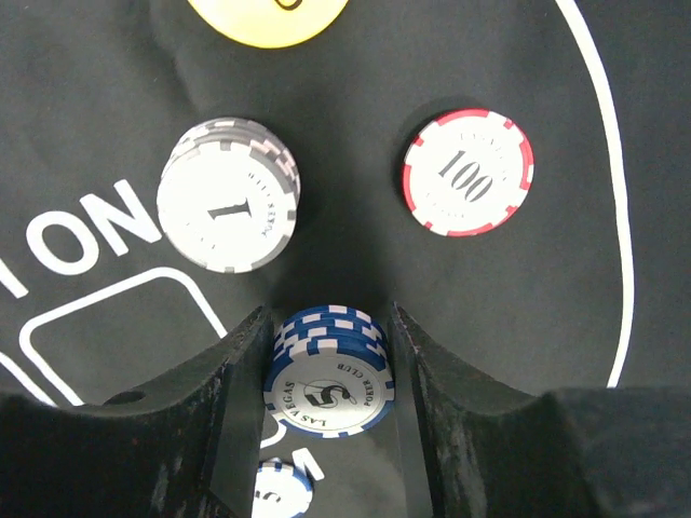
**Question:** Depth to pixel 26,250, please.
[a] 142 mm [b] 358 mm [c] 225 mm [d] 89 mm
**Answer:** [a] 142 mm

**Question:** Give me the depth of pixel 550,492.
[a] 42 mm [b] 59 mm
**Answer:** [a] 42 mm

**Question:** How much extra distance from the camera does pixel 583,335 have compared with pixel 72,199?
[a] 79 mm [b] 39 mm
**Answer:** [b] 39 mm

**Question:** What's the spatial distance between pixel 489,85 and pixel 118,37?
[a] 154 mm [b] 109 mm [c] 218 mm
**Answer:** [b] 109 mm

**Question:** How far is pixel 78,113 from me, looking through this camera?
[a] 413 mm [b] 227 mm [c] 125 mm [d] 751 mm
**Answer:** [c] 125 mm

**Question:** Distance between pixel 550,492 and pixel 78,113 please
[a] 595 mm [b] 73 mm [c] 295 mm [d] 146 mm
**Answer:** [d] 146 mm

